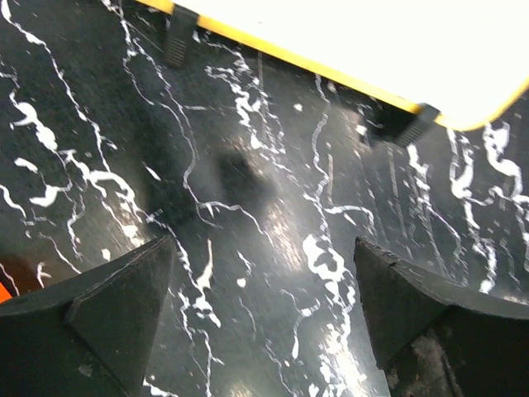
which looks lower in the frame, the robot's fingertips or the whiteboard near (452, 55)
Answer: the robot's fingertips
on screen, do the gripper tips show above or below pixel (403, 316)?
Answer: above
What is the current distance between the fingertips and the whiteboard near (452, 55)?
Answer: 5.8 inches
